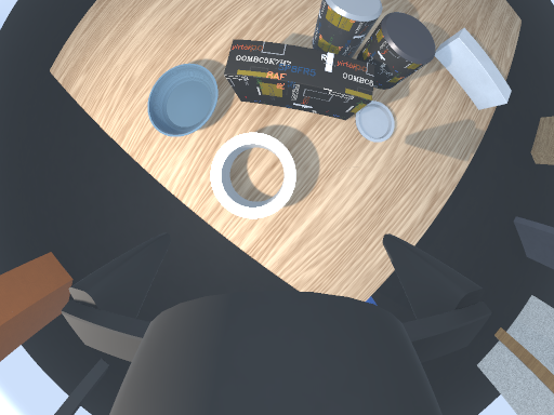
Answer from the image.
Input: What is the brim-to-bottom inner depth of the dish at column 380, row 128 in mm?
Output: 7
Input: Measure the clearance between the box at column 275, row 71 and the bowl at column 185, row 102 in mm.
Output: 25
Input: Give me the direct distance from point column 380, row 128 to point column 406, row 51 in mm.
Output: 130
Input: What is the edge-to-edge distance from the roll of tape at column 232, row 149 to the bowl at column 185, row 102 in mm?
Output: 43
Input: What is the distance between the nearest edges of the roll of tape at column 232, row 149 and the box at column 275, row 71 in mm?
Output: 49
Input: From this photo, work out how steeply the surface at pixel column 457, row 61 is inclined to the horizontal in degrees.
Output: 90
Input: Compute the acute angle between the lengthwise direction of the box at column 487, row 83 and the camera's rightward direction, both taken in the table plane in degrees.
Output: 39
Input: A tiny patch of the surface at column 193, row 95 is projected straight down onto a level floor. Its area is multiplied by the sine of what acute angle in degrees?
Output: 90
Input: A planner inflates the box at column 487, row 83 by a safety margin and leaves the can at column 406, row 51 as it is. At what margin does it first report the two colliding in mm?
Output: 94
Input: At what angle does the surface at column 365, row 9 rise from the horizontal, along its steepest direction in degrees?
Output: 0
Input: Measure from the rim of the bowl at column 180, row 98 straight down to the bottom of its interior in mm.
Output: 27
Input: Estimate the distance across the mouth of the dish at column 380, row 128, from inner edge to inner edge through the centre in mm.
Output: 52
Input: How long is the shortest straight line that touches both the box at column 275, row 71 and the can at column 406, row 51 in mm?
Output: 32
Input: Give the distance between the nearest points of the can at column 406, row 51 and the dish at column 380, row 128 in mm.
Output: 23
